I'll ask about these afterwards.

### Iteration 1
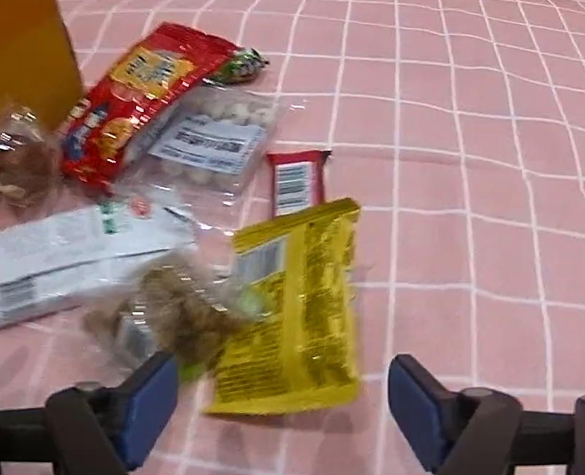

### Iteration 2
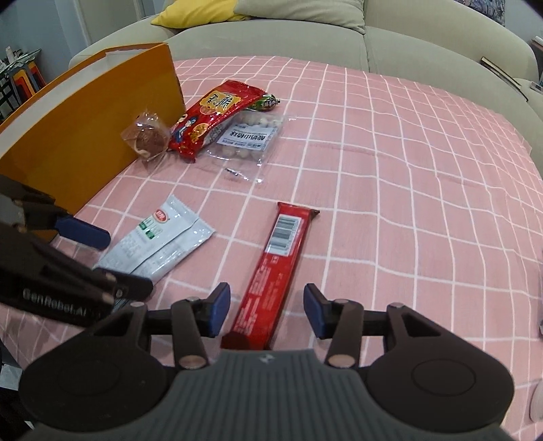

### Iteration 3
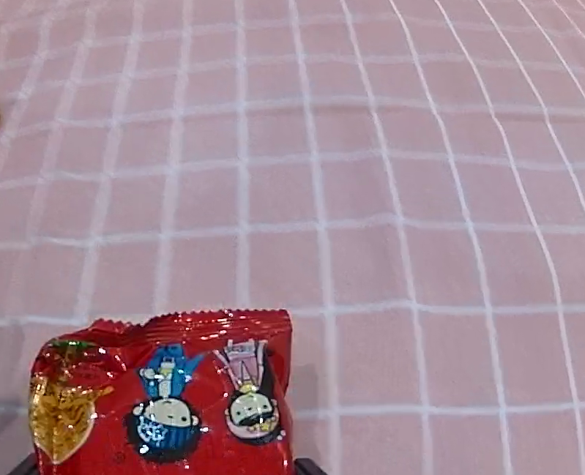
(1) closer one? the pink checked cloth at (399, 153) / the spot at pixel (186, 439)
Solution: The spot at pixel (186, 439) is closest.
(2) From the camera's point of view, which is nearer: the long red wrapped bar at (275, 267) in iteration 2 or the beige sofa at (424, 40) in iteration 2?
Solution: the long red wrapped bar
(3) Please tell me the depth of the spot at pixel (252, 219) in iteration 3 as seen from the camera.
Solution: It's roughly 27.2 cm from the lens.
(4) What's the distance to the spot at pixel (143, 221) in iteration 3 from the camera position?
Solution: The camera is 27.4 cm from the spot at pixel (143, 221) in iteration 3.
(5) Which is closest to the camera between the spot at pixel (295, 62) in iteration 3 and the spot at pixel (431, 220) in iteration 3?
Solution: The closer one is the spot at pixel (431, 220) in iteration 3.
